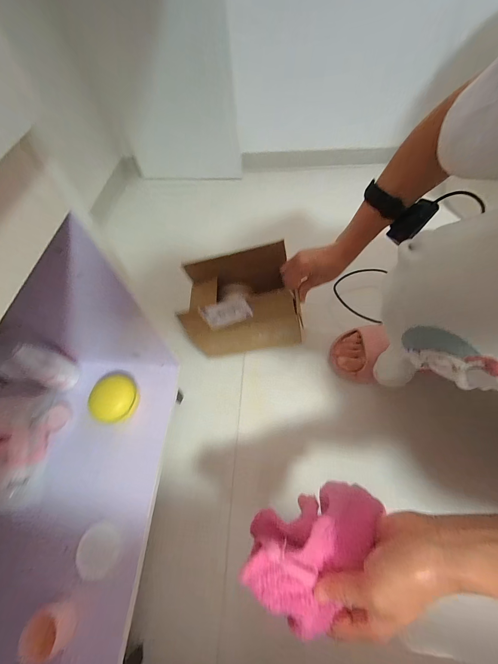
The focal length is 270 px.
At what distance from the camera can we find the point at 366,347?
20.17 inches

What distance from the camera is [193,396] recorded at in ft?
1.69

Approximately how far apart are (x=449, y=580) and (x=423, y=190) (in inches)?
16.73

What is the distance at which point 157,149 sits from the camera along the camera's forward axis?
34.59 inches

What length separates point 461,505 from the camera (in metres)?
0.41

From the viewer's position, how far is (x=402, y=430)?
46.1 centimetres

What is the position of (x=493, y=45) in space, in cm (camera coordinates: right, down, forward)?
(56.5, -66.6, 61.4)

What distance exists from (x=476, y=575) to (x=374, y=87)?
850 millimetres

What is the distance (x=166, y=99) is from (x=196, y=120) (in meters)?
0.10

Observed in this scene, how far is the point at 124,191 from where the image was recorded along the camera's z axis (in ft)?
3.00

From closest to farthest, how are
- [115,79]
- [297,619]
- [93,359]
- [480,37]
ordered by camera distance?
[297,619]
[93,359]
[480,37]
[115,79]

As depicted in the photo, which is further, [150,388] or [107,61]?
[107,61]

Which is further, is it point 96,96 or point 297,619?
point 96,96

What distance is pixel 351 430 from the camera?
47.8 cm

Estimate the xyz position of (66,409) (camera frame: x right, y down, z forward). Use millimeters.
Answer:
(-275, 116, 404)

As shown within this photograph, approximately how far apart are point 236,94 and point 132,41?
24.9 centimetres

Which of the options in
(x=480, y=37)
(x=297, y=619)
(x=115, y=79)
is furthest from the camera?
(x=115, y=79)

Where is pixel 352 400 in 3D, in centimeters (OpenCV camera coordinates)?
(18.2, 12.0, 48.7)

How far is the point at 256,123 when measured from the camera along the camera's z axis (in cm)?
80.4

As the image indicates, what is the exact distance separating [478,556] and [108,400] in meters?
0.41

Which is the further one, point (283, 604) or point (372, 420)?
point (372, 420)

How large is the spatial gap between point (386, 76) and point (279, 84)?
23.4cm

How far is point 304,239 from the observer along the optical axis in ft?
3.43
